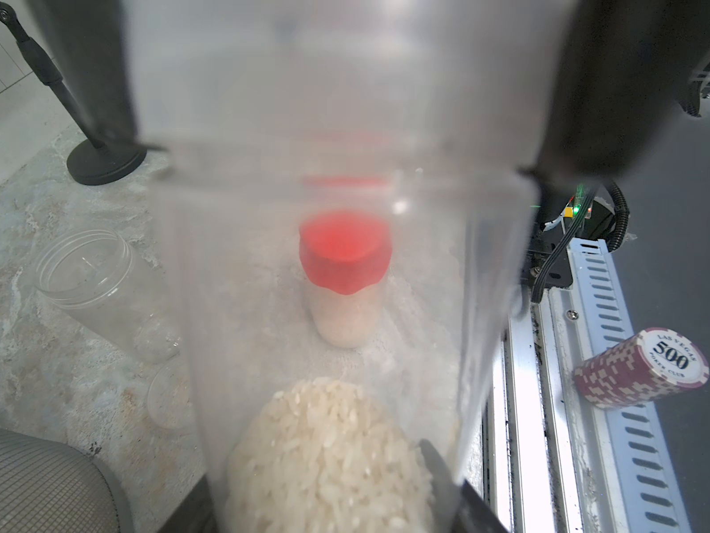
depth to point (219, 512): 6.0 centimeters
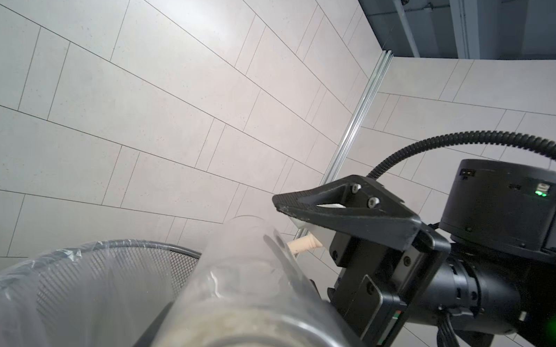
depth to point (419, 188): 80.6 centimeters
